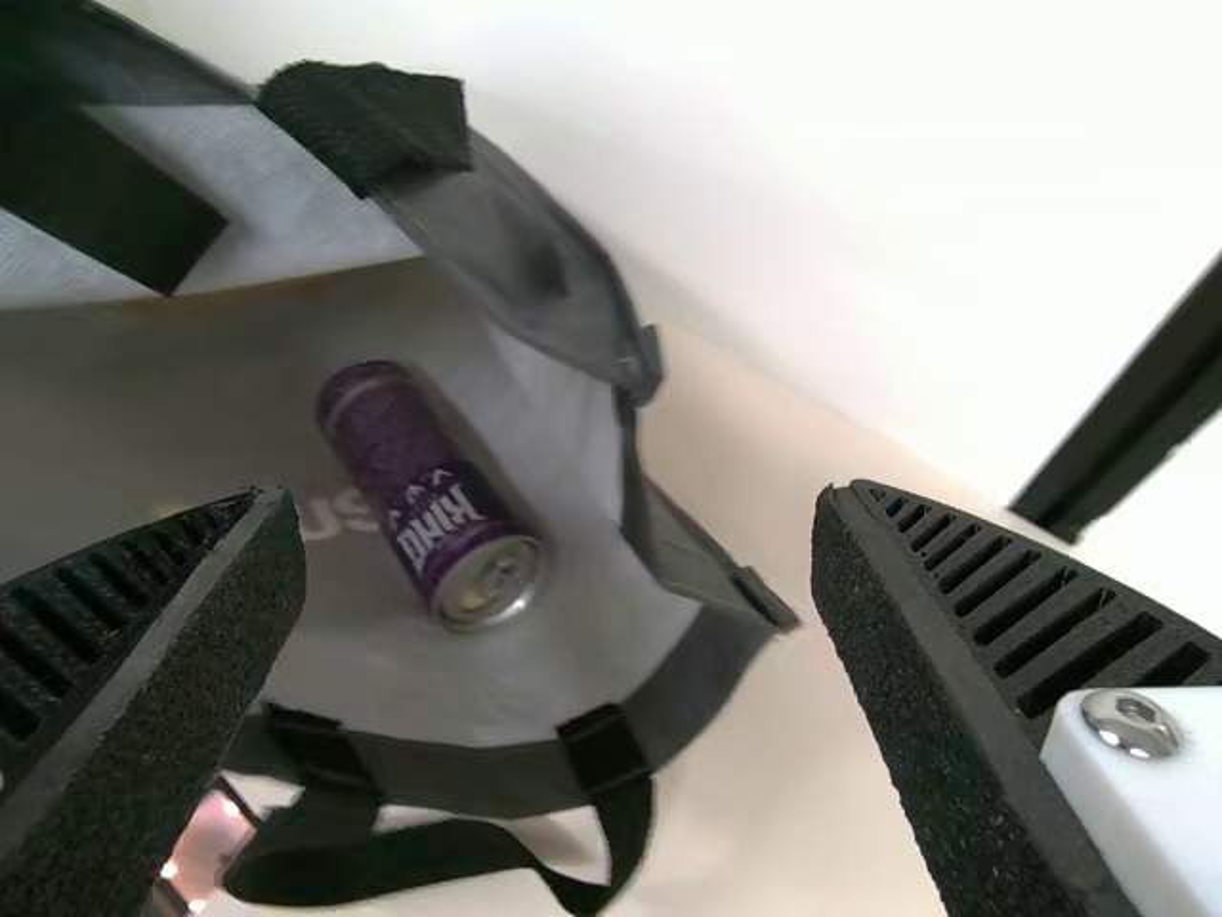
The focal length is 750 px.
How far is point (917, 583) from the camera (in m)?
0.088
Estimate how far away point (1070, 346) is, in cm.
36.6
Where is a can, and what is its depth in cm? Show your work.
Position in the image: (428, 491)
Edge pixels: (378, 524), (473, 464)
Span in the image = sqrt((473 - 378)**2 + (524 - 464)**2) = 112 px
True span ~ 5.1 cm
Distance from the camera = focal length * true span / span in the image = 750 * 5.1 / 112 = 34.2 cm
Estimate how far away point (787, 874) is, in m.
0.318
